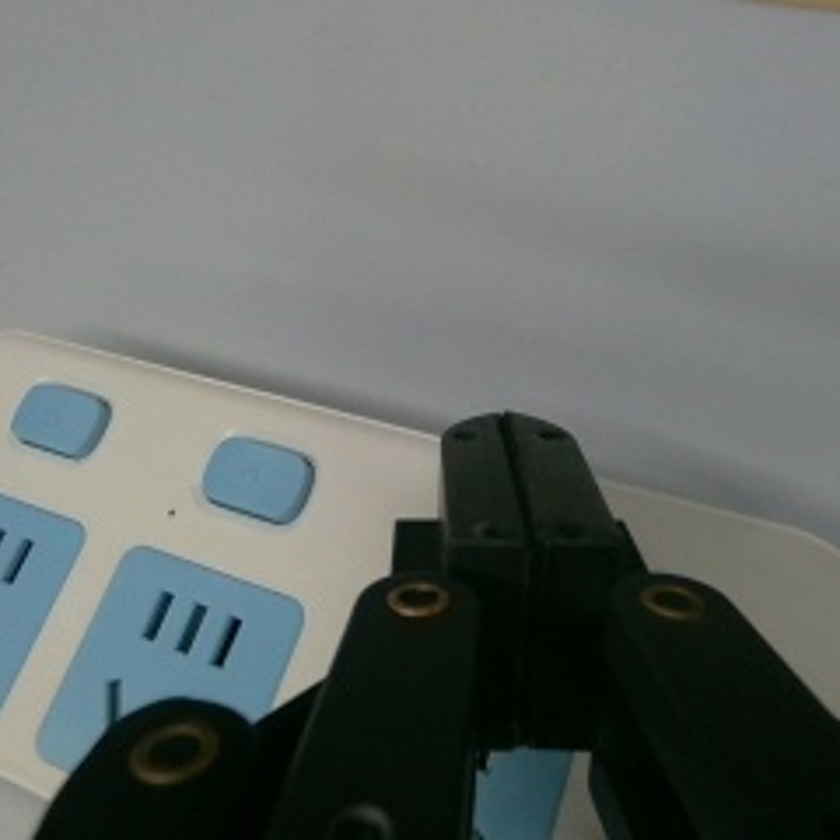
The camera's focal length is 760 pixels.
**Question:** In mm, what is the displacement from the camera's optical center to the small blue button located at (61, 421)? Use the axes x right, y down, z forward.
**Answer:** (-65, 0, 137)

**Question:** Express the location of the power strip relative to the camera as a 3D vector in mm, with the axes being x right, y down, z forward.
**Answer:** (-50, 21, 125)

